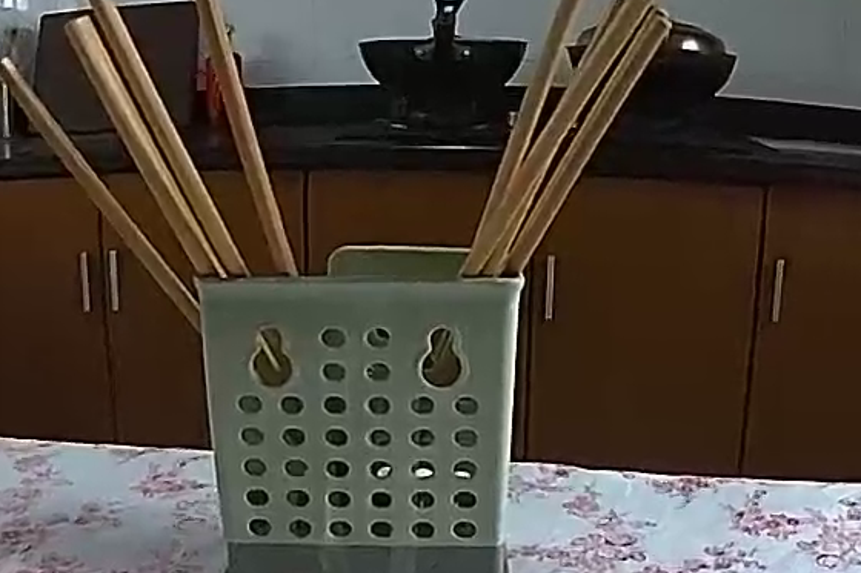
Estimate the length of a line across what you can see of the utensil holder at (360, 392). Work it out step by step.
True size ≈ 12.8 cm
Edges: (209, 420), (511, 420)
Size in the image = 511 - 209 = 302 px
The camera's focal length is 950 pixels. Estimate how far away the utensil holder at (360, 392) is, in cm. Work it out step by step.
Distance from the camera = focal length · true size / size in the image = 950 · 12.8 / 302 = 40.3 cm
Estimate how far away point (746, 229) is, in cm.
152.2
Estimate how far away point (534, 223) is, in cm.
36.3
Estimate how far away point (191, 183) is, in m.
0.342
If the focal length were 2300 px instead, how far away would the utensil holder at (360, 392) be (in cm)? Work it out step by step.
Distance from the camera = focal length · true size / size in the image = 2300 · 12.8 / 302 = 97.5 cm
